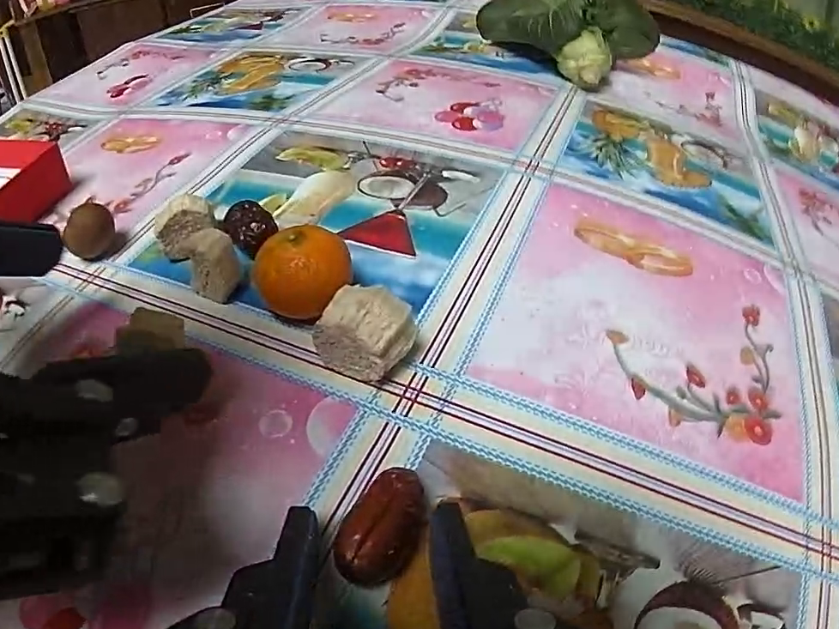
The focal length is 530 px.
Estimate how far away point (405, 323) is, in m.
0.147
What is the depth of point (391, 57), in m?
0.351
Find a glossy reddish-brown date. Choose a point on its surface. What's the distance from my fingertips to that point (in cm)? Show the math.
Where the fingertips would meet: pixel (374, 538), depth ≈ 12.9 cm
Glossy reddish-brown date: pixel (378, 527), depth ≈ 11.7 cm
Ahead = object depth - fingertip depth = 11.7 - 12.9 = -1.2 cm
Right of the fingertips ≈ 0.1 cm
Down from the fingertips ≈ -0.6 cm
Distance = sqrt(ahead^2 + right^2 + down^2) = sqrt((-1.2)^2 + 0.1^2 + (-0.6)^2) = 1.3 cm
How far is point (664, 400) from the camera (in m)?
0.150
